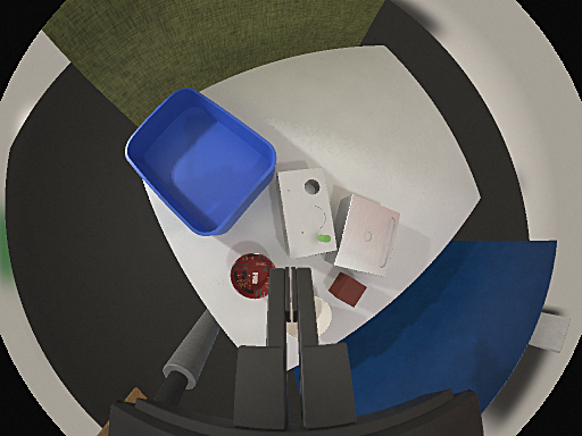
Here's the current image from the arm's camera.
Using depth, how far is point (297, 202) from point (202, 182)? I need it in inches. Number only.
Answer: 7.9
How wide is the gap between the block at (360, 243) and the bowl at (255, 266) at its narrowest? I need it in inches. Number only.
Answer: 3.9
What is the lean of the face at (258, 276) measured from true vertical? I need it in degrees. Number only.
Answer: 89
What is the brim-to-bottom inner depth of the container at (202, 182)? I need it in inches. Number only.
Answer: 2.7
